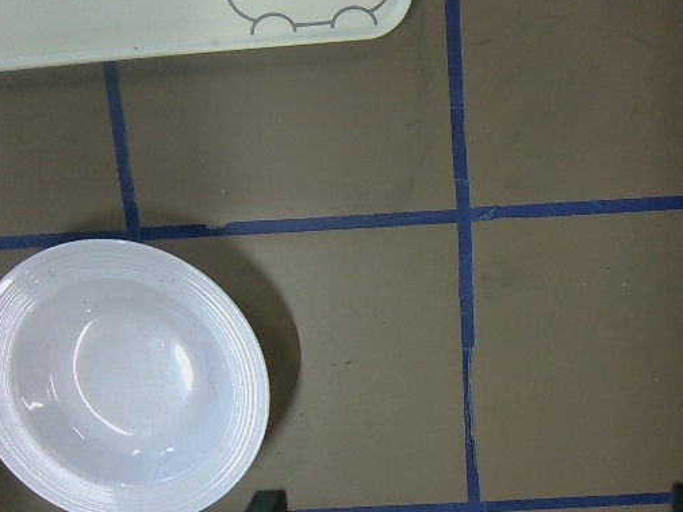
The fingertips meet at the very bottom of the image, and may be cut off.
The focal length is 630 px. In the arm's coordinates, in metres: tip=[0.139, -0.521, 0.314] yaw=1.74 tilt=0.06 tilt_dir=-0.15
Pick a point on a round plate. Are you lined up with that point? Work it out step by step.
Round plate: pixel (133, 388)
Spot straight below the gripper: (454, 289)
Error right in the image ≈ -0.248 m
Error up in the image ≈ -0.074 m
Image right, in the arm's axes = (cos(yaw), sin(yaw)) = (cos(1.74), sin(1.74)) = (-0.168, 0.986)
Image up, in the arm's axes = (-sin(yaw), cos(yaw)) = (-0.986, -0.168)
Move = error right * image right + error up * image up = -0.248 * (-0.168, 0.986) + (-0.074) * (-0.986, -0.168) = (0.115, -0.232) m
New position = tip + move = (0.139, -0.521) + (0.115, -0.232) = (0.254, -0.753) m
Distance to move = sqrt(0.115^2 + (-0.232)^2) = 0.259 m
Lined up (within 0.02 m)? 0.259 >= 0.02, so no
